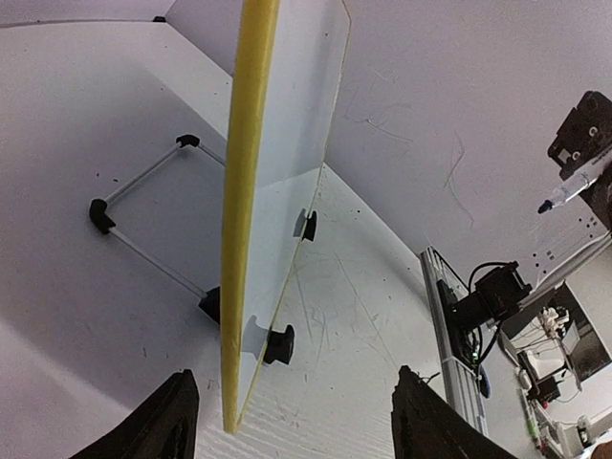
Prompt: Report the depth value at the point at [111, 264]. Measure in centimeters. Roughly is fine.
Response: 18 centimeters

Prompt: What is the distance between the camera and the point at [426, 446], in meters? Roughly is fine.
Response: 0.07 meters

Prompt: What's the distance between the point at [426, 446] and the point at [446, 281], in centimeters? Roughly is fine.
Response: 63 centimeters

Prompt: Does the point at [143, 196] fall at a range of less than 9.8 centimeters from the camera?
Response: no

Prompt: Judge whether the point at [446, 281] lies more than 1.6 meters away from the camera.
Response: no

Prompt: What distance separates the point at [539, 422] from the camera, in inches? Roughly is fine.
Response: 25 inches

